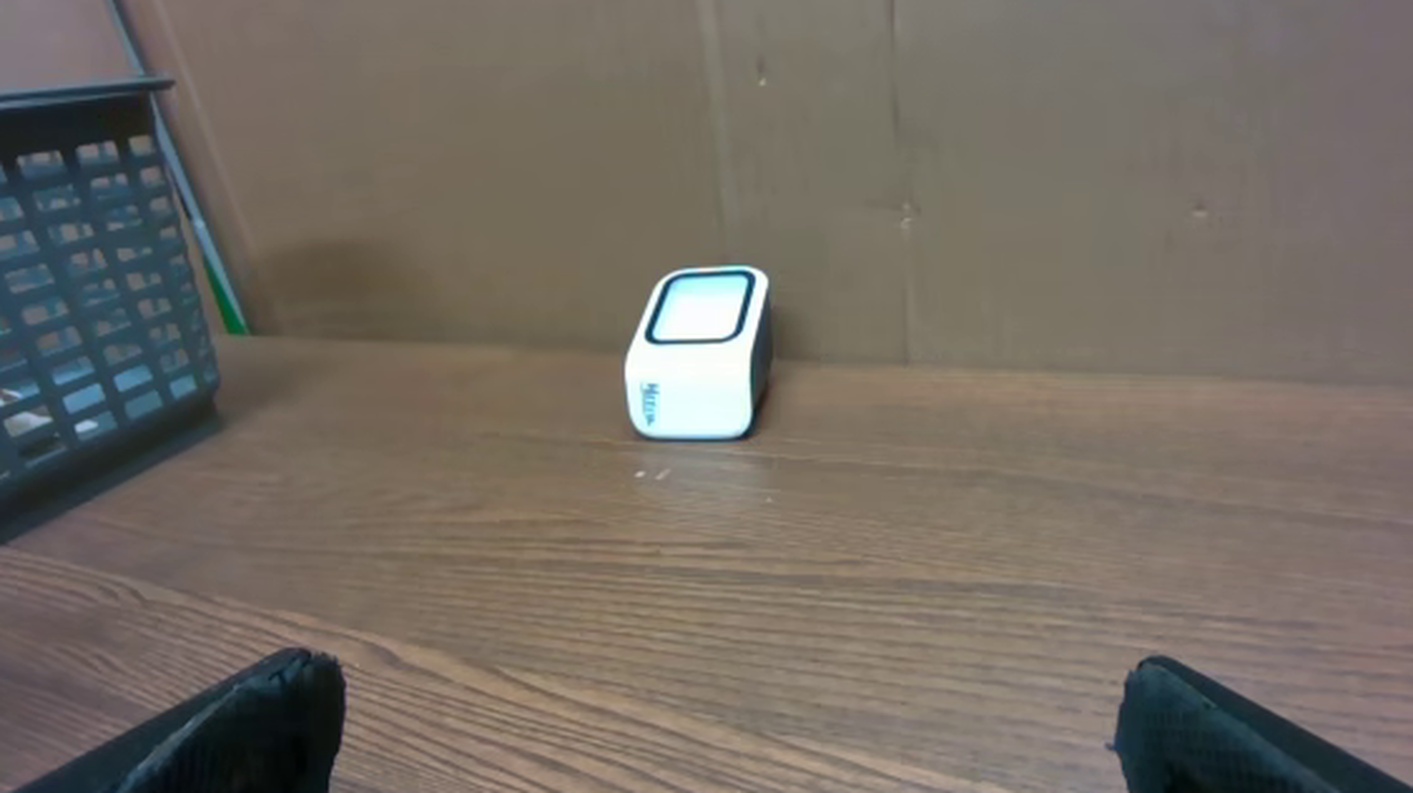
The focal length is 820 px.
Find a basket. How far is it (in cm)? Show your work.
Pixel: (74, 335)
Edges: (77, 89), (77, 465)
Apparent size = 465 - 89 = 376 px
Real size ≈ 26.4 cm
Distance = focal length × real size / apparent size = 820 × 26.4 / 376 = 57.6 cm
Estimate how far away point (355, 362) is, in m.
0.82
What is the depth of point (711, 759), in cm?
31.9
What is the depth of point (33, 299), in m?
0.55
